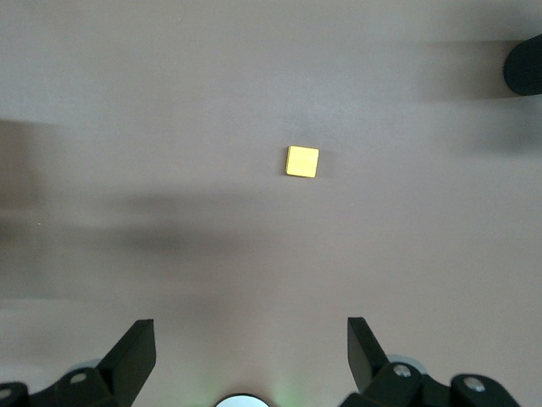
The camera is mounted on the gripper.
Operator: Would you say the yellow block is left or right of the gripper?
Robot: right
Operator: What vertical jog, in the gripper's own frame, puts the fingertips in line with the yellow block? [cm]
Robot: 8 up
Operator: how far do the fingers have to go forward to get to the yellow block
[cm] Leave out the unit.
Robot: 42
